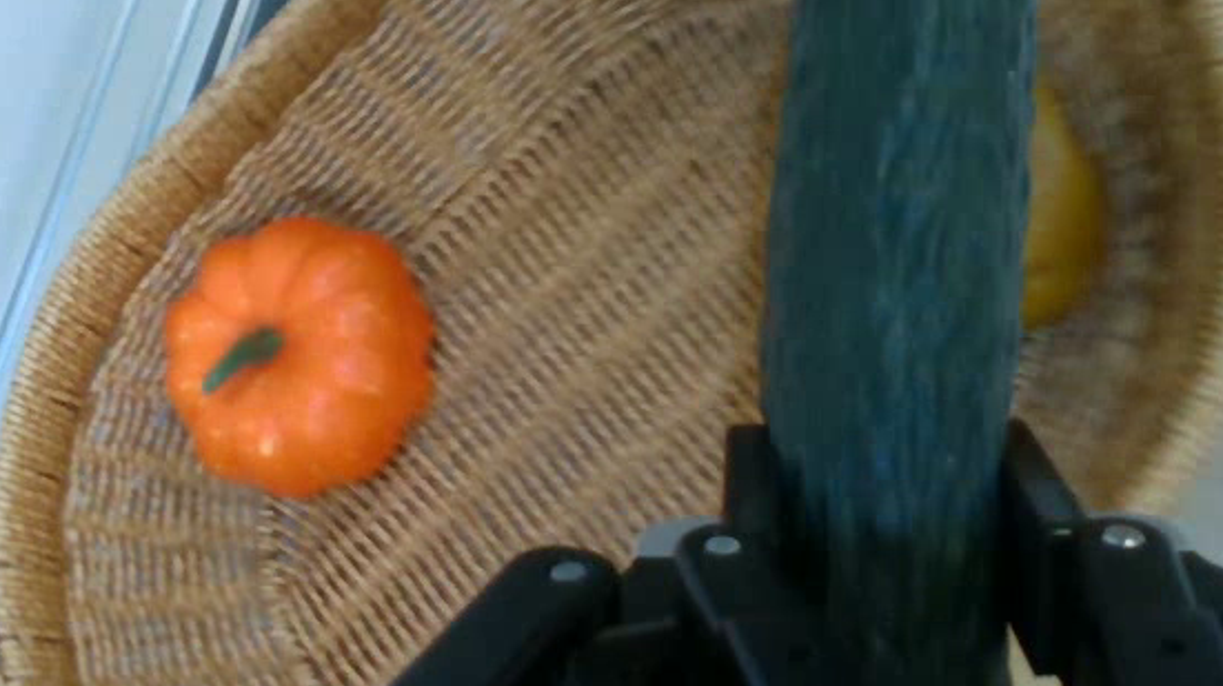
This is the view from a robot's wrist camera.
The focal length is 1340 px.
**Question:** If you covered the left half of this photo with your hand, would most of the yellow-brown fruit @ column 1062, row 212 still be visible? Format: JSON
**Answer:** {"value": "yes"}

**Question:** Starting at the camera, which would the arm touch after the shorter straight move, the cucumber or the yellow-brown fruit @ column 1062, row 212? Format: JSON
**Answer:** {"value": "the cucumber"}

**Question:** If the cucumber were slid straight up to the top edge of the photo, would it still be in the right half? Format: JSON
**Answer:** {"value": "yes"}

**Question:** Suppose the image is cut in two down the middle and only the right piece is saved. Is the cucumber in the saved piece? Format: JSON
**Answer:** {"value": "yes"}

